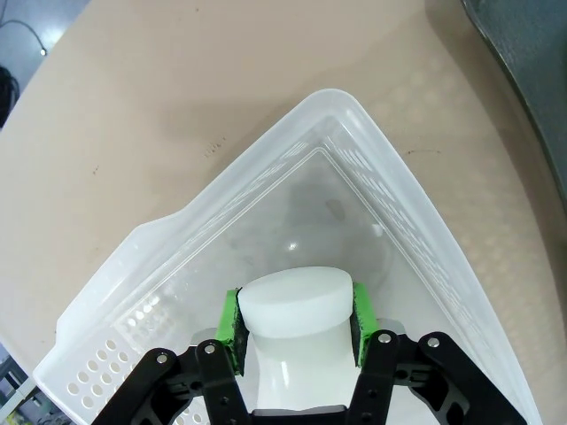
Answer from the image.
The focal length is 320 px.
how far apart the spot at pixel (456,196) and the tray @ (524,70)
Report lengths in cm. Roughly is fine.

Approximately 8 centimetres.

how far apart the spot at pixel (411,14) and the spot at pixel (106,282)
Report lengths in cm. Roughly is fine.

Approximately 18 centimetres.

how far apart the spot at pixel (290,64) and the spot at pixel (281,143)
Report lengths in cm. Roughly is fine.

Approximately 8 centimetres.

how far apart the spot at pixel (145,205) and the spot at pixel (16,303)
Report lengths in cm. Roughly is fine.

Approximately 19 centimetres.

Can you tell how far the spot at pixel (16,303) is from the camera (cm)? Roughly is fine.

21 centimetres.

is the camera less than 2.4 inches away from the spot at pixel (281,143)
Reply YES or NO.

NO

